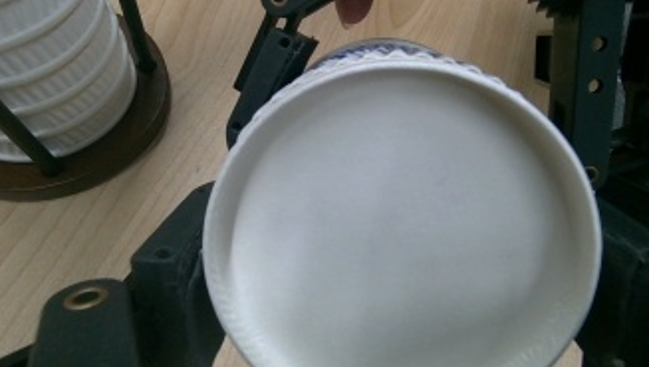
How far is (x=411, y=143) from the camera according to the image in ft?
0.218

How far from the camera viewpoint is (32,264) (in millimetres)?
171

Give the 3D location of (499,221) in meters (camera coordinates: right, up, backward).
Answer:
(0.028, -0.006, -0.068)

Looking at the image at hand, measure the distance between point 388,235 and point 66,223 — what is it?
0.161 meters

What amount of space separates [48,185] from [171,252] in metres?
0.136

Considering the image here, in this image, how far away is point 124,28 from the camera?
0.666ft

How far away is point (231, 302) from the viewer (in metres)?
0.072

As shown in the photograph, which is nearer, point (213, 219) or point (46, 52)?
point (213, 219)

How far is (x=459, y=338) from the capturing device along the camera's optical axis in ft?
0.232

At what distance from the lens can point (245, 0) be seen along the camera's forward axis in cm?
25.2

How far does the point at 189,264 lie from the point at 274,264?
0.048ft

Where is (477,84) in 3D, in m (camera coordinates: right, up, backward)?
(0.022, 0.014, -0.061)

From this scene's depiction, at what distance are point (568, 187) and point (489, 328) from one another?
26mm

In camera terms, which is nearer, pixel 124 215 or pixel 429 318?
pixel 429 318

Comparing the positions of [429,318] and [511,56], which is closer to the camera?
[429,318]

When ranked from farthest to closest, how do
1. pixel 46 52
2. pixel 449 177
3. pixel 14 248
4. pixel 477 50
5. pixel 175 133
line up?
pixel 477 50
pixel 175 133
pixel 14 248
pixel 46 52
pixel 449 177

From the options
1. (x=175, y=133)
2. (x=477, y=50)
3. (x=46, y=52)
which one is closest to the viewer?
(x=46, y=52)

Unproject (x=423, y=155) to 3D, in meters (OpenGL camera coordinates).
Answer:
(0.016, 0.004, -0.067)

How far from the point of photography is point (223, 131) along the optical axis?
210mm

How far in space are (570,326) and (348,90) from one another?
5.1 centimetres

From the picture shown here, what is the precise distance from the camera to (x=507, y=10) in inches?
10.92

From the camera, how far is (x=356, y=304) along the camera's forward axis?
72 millimetres
